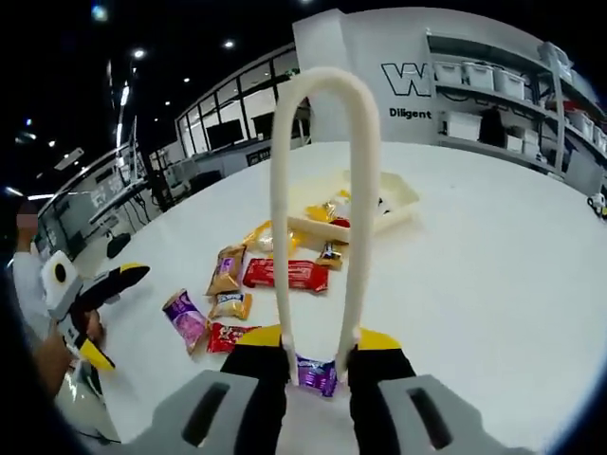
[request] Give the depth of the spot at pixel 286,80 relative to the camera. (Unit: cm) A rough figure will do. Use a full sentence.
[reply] The depth of the spot at pixel 286,80 is 270 cm.
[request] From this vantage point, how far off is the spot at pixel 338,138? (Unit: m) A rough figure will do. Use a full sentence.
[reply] Seen from the camera, the spot at pixel 338,138 lies at a depth of 2.32 m.
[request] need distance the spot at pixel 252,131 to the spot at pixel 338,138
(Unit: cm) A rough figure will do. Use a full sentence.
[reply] Measured point to point, the spot at pixel 252,131 and the spot at pixel 338,138 are 228 cm apart.
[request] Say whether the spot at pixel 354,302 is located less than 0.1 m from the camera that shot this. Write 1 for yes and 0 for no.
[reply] 1
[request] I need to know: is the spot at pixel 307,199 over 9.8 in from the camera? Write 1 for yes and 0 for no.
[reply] 1
